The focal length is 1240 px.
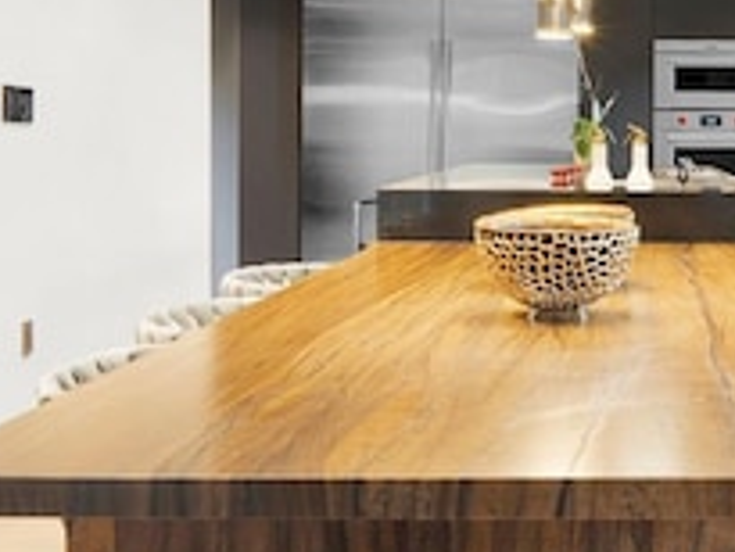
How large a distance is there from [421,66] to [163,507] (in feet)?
22.0

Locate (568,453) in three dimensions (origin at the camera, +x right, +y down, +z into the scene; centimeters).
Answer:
(19, 16, 116)

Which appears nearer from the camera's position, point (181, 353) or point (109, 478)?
point (109, 478)

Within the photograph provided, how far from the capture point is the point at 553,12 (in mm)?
3271

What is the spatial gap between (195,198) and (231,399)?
4729 mm

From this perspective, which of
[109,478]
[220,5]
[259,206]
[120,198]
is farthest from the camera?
[259,206]

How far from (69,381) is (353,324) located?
429mm

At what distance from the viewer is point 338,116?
7.78 meters

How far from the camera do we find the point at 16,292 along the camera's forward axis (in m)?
4.35

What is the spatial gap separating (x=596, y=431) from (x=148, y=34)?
15.0ft

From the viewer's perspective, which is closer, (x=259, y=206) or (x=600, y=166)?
(x=600, y=166)

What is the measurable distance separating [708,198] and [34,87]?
233cm

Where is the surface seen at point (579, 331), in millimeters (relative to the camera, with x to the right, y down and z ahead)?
(322, 85, 1880)

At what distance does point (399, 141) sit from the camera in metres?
7.72

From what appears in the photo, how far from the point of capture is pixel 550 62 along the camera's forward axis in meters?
7.47

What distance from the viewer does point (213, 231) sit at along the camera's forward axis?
22.0 ft

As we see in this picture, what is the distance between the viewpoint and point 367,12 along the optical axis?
770 cm

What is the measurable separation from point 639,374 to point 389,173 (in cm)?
628

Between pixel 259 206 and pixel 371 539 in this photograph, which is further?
pixel 259 206

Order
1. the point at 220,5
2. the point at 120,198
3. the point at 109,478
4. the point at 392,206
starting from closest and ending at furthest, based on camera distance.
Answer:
1. the point at 109,478
2. the point at 392,206
3. the point at 120,198
4. the point at 220,5

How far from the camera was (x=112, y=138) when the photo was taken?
515 cm

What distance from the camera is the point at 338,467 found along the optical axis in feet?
3.74

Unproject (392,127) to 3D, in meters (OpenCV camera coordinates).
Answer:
(0.17, -0.92, 7.72)
